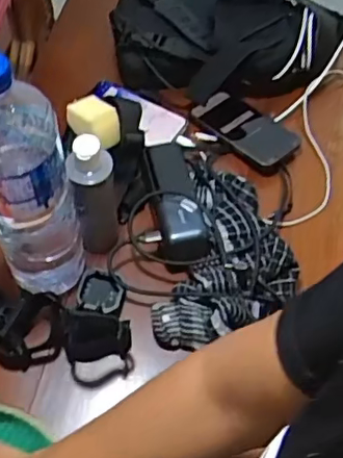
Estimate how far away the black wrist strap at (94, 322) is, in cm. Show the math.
Opposite edges: (88, 270), (103, 385)
Actual size across the view ≈ 12.5 cm
Apparent size = √((103 − 88)² + (385 − 270)²) = 116 px
Focal length ≈ 600 px
Distance from the camera = focal length × actual size ÷ apparent size = 600 × 12.5 ÷ 116 = 64.7 cm
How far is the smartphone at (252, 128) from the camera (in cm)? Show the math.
Opposite edges: (199, 104), (291, 159)
Actual size across the view ≈ 14.2 cm
Apparent size = √((291 − 199)² + (159 − 104)²) = 107 px
Distance from the camera = focal length × actual size ÷ apparent size = 600 × 14.2 ÷ 107 = 79.6 cm
